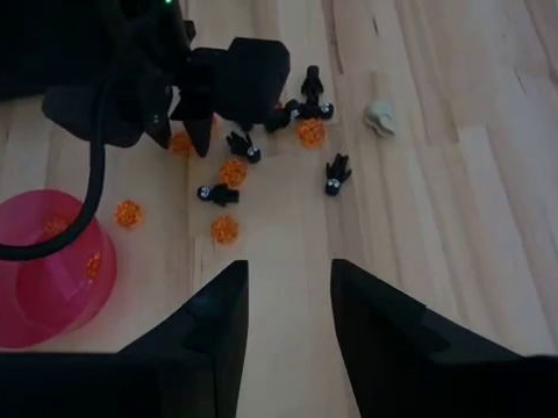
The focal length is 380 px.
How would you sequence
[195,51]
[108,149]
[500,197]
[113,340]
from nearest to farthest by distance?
[195,51], [113,340], [500,197], [108,149]

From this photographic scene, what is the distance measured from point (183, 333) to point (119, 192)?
0.980 ft

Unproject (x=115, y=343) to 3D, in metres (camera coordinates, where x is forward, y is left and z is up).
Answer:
(0.289, 0.128, -0.105)

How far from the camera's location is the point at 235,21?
0.39m

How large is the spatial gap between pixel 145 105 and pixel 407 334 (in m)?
0.19

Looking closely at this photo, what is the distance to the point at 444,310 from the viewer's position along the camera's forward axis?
0.938 ft

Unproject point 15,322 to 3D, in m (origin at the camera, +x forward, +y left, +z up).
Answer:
(0.289, 0.212, -0.091)

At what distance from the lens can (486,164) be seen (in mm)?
322

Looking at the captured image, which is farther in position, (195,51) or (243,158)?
(243,158)

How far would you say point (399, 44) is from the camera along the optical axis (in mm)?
367

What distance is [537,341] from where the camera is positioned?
276mm

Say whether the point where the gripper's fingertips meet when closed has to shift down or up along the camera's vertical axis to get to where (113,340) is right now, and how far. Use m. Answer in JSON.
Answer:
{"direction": "down", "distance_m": 0.085}

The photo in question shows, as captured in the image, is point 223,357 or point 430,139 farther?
point 430,139

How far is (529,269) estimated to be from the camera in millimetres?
293

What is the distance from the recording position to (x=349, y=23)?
1.240ft

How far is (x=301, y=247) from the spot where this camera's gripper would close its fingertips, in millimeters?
198

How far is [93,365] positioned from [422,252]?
0.969 feet

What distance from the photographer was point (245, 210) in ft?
1.05

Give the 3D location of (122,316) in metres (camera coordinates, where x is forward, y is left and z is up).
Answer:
(0.295, 0.125, -0.086)

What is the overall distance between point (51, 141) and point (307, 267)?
272mm

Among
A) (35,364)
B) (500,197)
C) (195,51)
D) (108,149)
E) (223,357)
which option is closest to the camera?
(35,364)

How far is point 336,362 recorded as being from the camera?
277mm

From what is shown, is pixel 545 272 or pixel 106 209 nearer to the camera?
pixel 545 272

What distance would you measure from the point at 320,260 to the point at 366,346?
22.2cm

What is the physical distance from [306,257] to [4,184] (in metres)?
0.29

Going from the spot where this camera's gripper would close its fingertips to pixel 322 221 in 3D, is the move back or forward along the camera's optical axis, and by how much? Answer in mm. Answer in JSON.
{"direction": "forward", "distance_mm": 204}

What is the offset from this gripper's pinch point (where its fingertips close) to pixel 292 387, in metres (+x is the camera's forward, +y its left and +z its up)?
(0.164, -0.007, -0.109)
